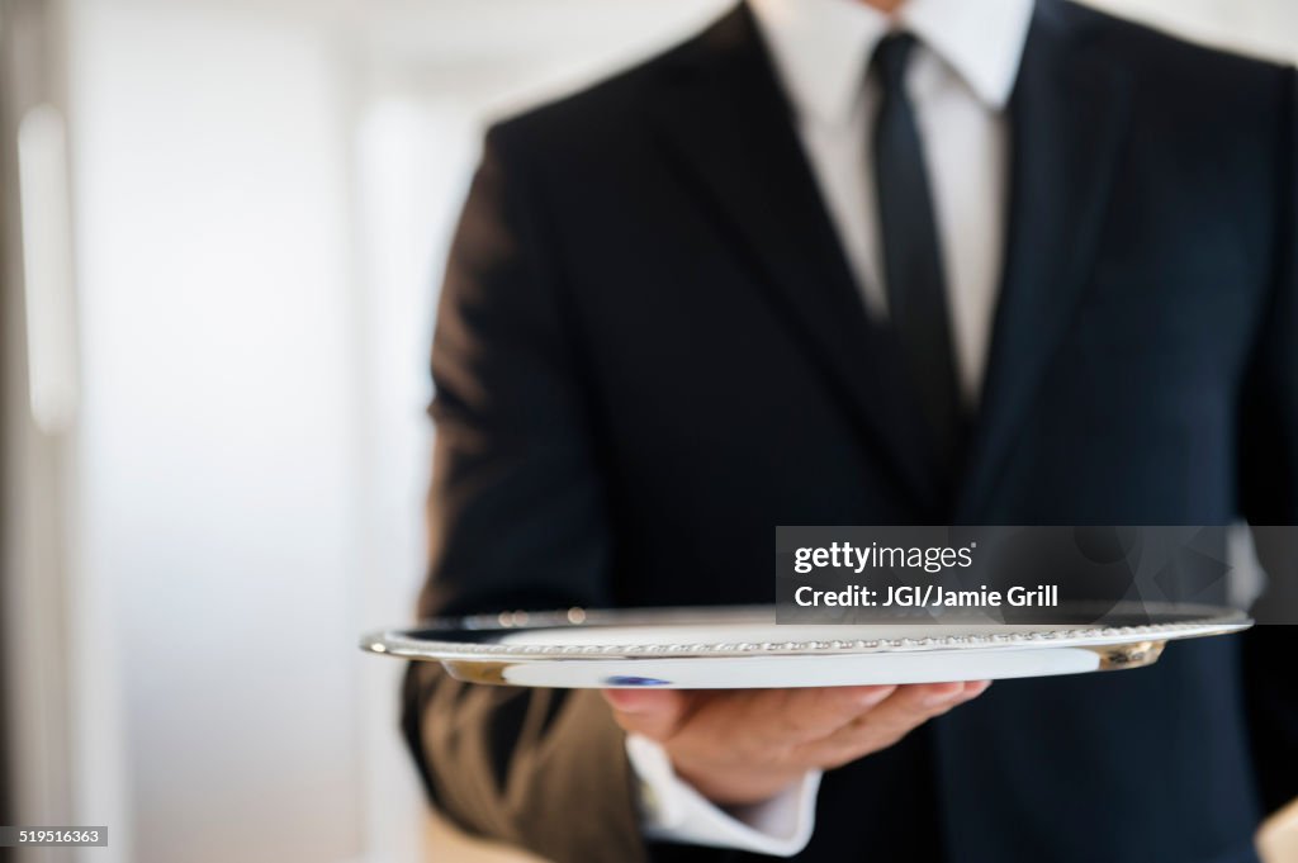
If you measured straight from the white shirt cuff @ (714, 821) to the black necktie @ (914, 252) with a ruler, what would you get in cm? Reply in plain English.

The distance of the white shirt cuff @ (714, 821) from the black necktie @ (914, 252) is about 32.9 centimeters.

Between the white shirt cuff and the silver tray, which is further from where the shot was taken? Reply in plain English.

Checking the silver tray against the white shirt cuff, the farther from the camera turns out to be the white shirt cuff.

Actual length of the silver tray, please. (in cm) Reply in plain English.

The longest measurement of the silver tray is around 35.7 centimeters.

